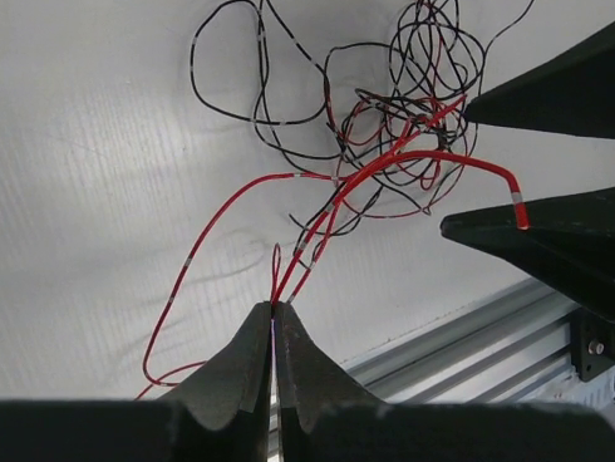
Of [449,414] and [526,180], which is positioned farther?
[526,180]

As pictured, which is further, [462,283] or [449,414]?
[462,283]

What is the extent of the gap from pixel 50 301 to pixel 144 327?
0.049 metres

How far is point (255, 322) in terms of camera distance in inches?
4.68

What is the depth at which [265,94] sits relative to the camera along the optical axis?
0.892 feet

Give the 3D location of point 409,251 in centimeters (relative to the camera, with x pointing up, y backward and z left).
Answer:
(-1.5, -34.0, -6.8)

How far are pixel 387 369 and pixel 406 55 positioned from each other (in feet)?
0.689

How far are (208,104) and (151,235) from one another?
75 mm

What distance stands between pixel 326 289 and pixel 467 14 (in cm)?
20.4

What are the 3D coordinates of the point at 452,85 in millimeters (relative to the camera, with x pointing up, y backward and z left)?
(97, -339, -95)

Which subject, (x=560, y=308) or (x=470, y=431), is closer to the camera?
(x=470, y=431)

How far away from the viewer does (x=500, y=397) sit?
41.0 centimetres

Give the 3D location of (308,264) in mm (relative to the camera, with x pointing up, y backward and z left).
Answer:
(-21, -301, 2)

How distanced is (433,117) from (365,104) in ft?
0.184

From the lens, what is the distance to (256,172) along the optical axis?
27.5 cm

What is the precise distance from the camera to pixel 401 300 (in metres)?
0.343

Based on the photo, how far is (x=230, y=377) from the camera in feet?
0.275

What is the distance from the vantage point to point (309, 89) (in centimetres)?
28.5

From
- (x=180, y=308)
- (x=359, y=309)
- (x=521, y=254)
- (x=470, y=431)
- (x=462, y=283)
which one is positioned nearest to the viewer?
(x=470, y=431)

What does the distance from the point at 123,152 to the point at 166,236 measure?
4.8 cm

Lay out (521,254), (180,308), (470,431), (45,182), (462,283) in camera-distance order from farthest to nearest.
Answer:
(462,283) → (180,308) → (45,182) → (521,254) → (470,431)

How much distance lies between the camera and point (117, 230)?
9.51 inches

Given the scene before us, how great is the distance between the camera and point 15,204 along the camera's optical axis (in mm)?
217
